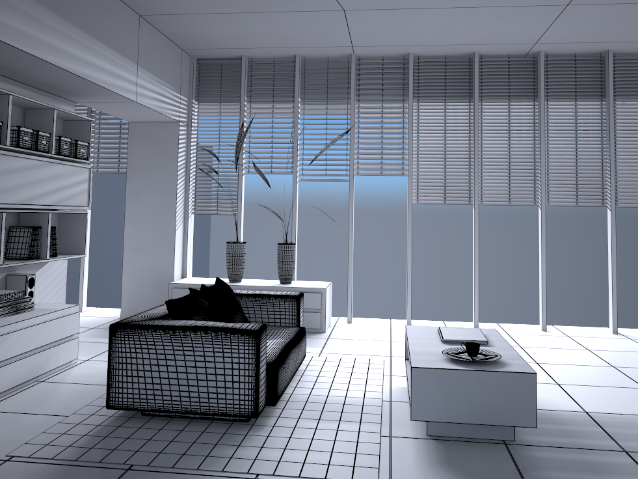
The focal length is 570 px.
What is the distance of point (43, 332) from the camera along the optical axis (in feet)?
13.6

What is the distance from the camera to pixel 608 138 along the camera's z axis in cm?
613

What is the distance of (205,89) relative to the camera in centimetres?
674

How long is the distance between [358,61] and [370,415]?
429 centimetres

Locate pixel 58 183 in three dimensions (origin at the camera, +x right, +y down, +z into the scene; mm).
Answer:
(-2127, -461, 4670)

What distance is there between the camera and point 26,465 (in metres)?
2.81

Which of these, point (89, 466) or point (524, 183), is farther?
point (524, 183)

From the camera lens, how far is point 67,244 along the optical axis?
521 centimetres

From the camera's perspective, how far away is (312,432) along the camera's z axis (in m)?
3.27

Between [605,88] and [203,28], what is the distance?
4420mm

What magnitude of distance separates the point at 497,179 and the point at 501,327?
5.33 ft

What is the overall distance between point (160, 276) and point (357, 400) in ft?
11.2

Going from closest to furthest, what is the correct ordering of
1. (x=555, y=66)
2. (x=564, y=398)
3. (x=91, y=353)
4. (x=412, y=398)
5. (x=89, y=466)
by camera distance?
(x=89, y=466), (x=412, y=398), (x=564, y=398), (x=91, y=353), (x=555, y=66)

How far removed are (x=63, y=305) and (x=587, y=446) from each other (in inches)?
147

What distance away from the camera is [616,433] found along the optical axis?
334cm

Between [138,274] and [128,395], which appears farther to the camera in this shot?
[138,274]

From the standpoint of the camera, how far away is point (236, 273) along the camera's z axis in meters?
6.27

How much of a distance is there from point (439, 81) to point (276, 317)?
3.43 metres

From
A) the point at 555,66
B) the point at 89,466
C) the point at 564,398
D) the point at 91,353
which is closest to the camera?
the point at 89,466

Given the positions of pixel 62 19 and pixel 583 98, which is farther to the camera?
pixel 583 98

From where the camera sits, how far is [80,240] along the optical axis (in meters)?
5.19

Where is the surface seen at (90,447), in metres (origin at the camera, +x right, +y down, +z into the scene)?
(-1.15, 1.04, 3.03)

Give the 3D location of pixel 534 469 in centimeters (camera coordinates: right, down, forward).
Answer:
(103, 109, 286)
